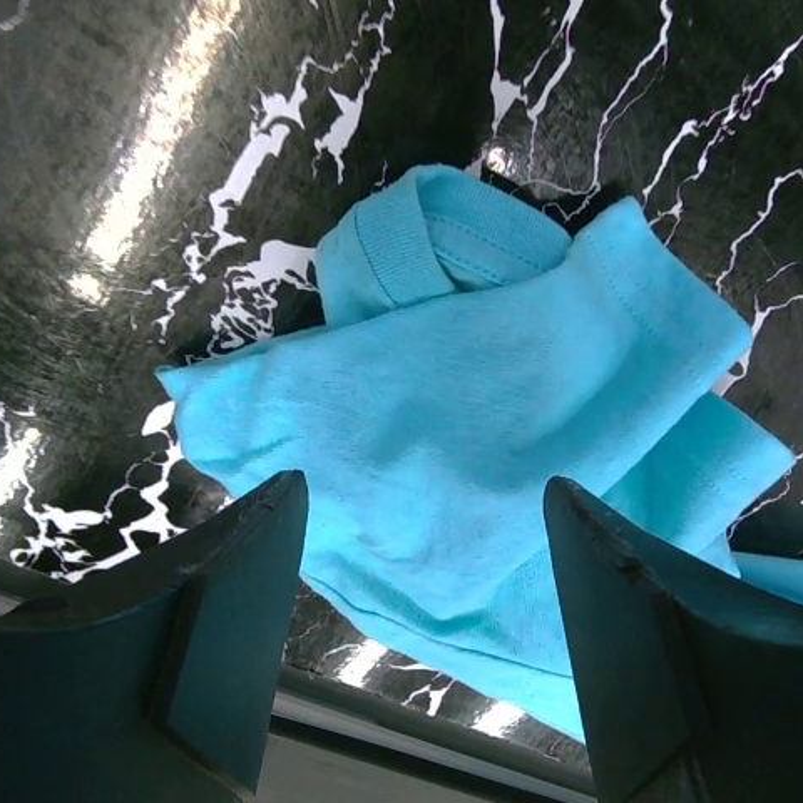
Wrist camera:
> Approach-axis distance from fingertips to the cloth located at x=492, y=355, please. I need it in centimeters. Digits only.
3.5
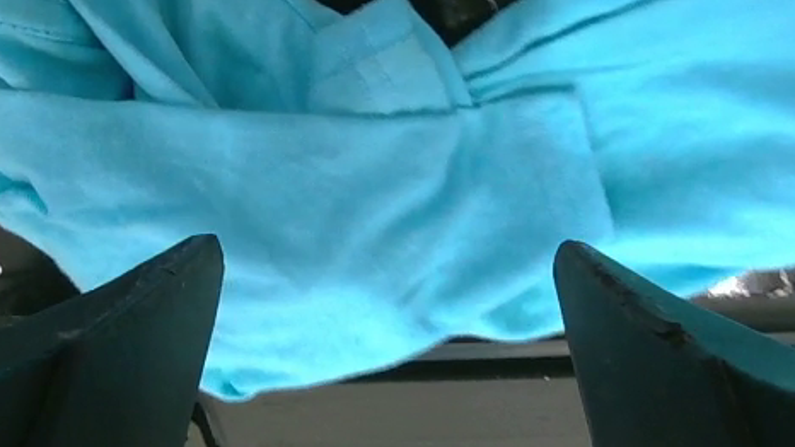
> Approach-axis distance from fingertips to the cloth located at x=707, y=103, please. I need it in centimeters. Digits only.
6.6
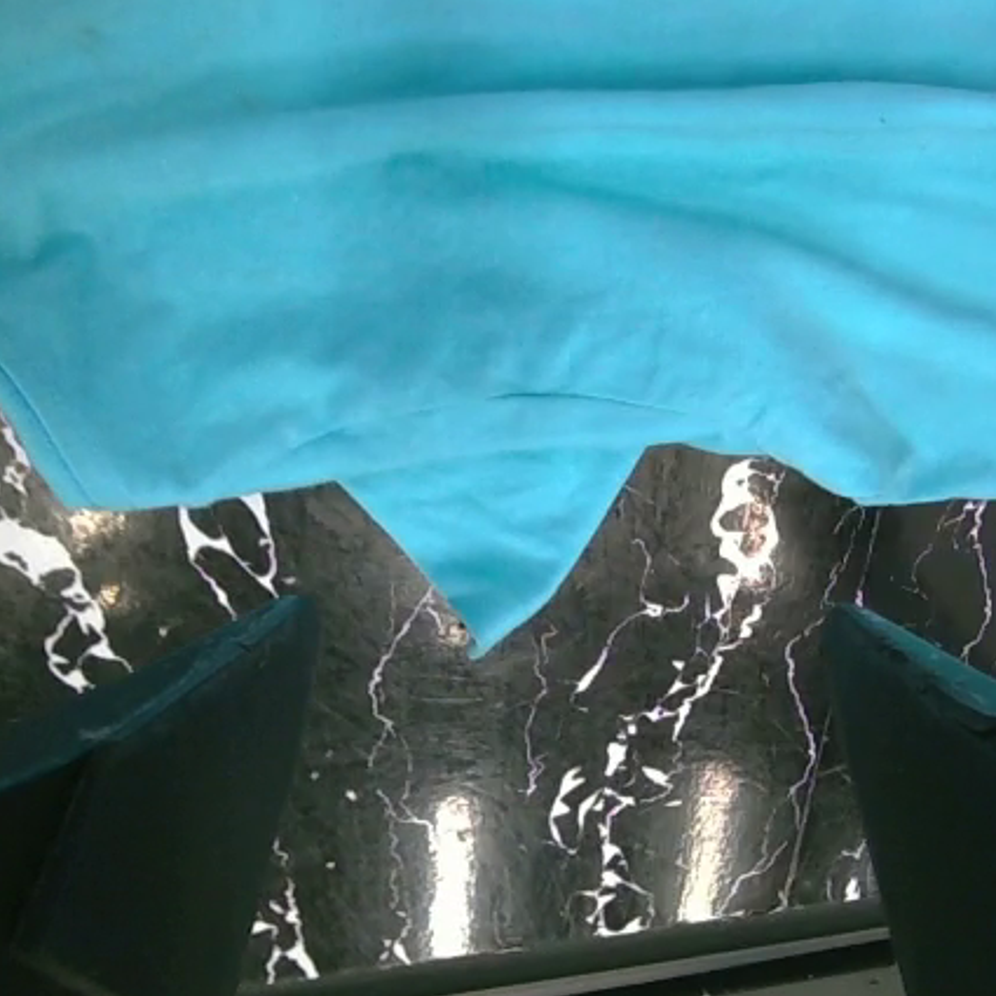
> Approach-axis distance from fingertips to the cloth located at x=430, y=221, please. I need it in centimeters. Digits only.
13.2
